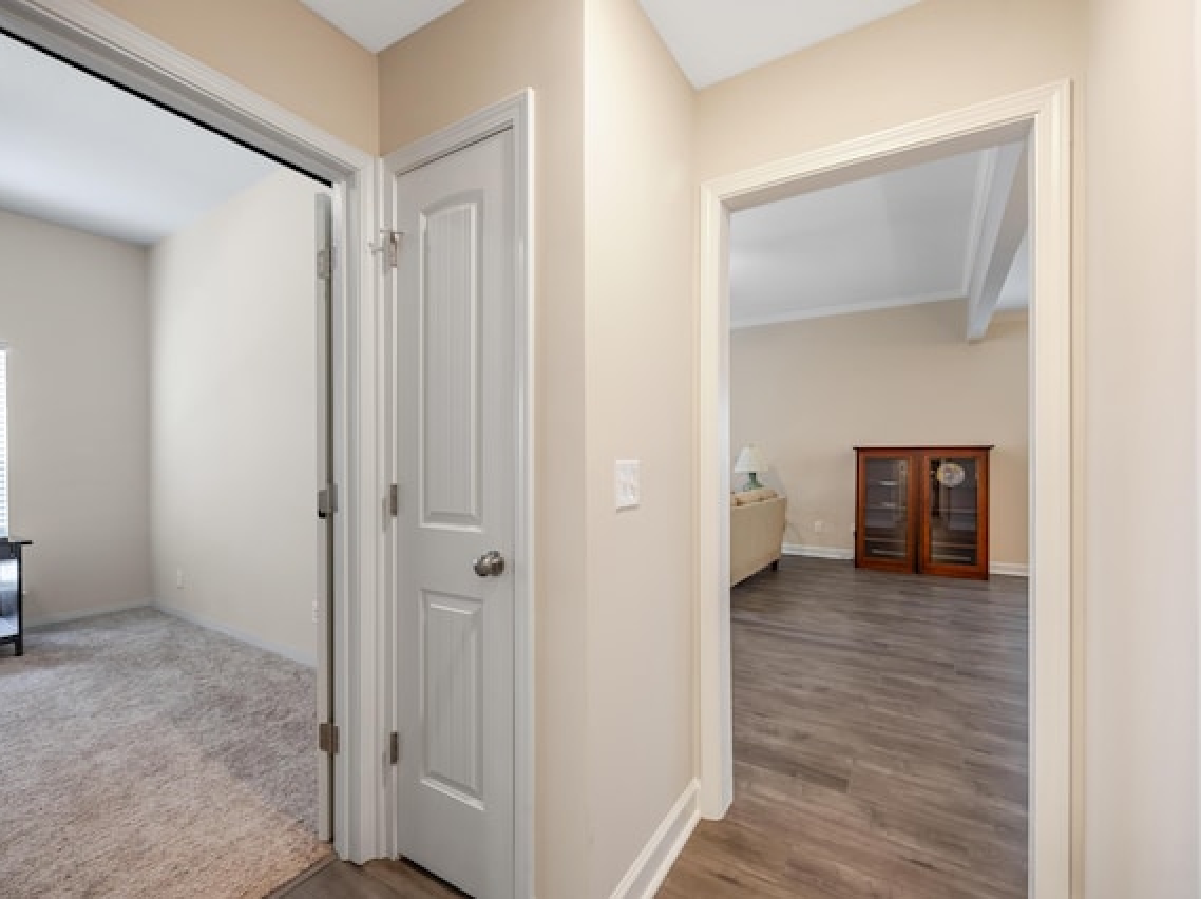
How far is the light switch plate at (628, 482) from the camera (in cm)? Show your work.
Opposite edges: (627, 459), (627, 509)
Real span ≈ 13.7 cm
Span in pixels = 509 - 459 = 50 px
Focal length ≈ 520 px
Depth = focal length × real span / span in pixels = 520 × 13.7 / 50 = 142.5 cm
